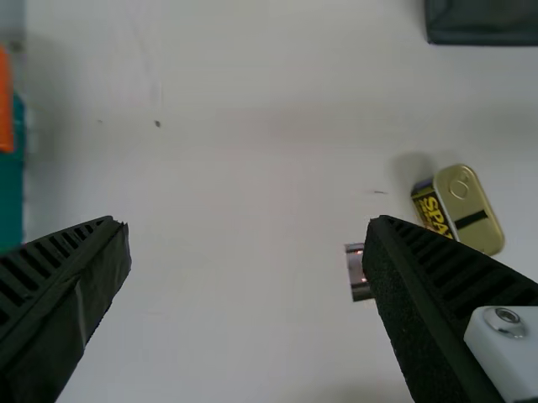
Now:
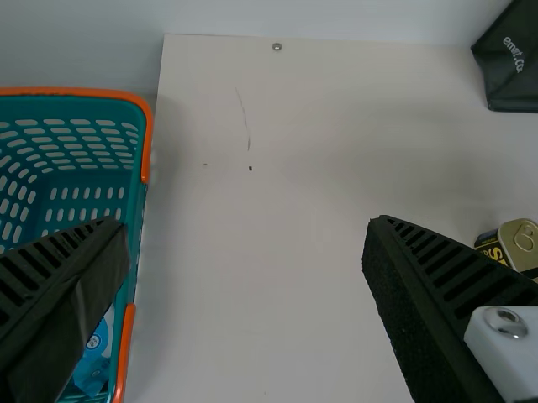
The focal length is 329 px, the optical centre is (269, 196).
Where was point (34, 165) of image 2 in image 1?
out of view
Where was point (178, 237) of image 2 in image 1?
[73, 214]
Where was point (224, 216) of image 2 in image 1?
[130, 184]
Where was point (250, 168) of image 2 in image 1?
[157, 123]
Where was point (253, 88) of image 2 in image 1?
[156, 22]
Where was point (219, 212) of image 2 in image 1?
[123, 180]
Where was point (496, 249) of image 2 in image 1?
[431, 199]
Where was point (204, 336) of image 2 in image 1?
[116, 325]
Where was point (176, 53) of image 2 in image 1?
out of view
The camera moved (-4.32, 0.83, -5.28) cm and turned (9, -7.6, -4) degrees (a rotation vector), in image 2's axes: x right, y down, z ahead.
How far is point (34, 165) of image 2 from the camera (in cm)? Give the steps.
In image 1: out of view, so can't triangulate
Estimated depth ≈ 50.4 cm
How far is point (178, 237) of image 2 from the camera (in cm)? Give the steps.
In image 1: (73, 214)
Lens distortion: small
Corrected for the turn = (73, 214) rotated by (-9, 7.6, 4) degrees = (123, 252)
Parallax in x = 123 − 178 = -55 px
Pixels from centre = 123 − 269 = -146 px
Depth = (focal length × move right − pixels from centre × move ahead) / parallax = (329 × (-4.32) − (-146) × (-5.28)) / (-55) = (-1421.28 − 770.88) / (-55) = -2192.16 / (-55) = 39.9 cm
